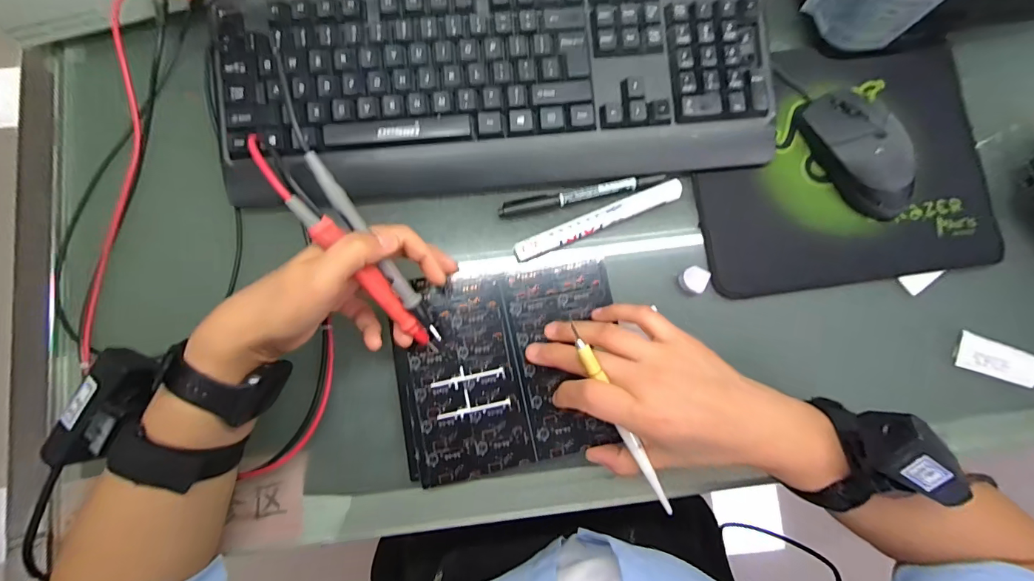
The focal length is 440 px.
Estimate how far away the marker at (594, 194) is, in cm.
36.2
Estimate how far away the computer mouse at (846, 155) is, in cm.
35.6
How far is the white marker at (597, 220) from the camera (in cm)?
35.5
